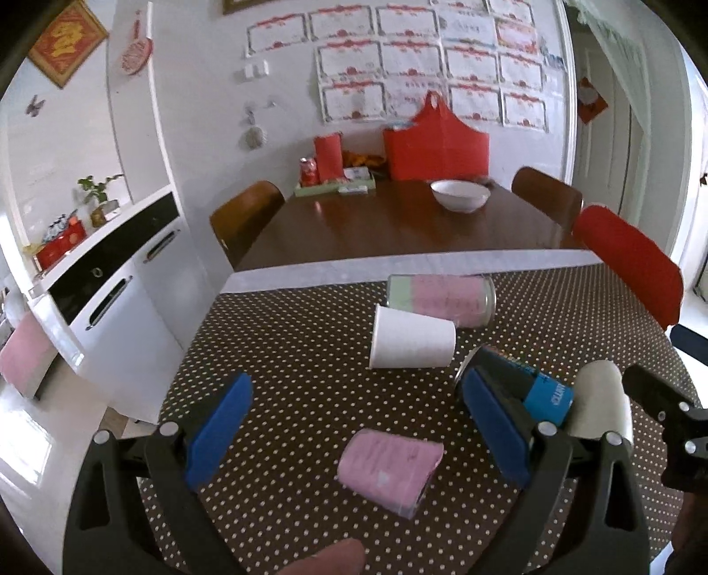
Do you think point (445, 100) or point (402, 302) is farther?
point (445, 100)

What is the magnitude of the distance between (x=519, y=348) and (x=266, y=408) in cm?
31.7

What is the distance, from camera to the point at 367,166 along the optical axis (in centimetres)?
101.4

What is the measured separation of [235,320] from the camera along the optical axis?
0.41 metres

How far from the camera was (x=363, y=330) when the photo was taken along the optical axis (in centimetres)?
36.1

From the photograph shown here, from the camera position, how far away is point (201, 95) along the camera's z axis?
0.86m

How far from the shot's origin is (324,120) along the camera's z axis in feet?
3.28

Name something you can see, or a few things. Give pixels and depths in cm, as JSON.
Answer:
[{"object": "dotted desk", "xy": [283, 398], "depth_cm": 28.6}]

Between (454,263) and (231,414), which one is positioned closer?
(231,414)

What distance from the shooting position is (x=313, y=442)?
0.24 metres

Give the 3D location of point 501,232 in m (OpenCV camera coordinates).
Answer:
(0.341, -0.147, 0.562)

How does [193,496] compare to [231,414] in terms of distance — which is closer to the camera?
[193,496]

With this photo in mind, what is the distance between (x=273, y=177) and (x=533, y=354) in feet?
4.04

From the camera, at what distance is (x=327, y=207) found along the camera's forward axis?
79.3 centimetres

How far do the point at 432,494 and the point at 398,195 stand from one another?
2.660 feet

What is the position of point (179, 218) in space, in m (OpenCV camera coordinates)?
(-0.948, -0.414, 1.192)

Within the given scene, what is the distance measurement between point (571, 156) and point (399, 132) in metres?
1.05

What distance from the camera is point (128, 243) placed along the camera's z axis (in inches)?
32.44
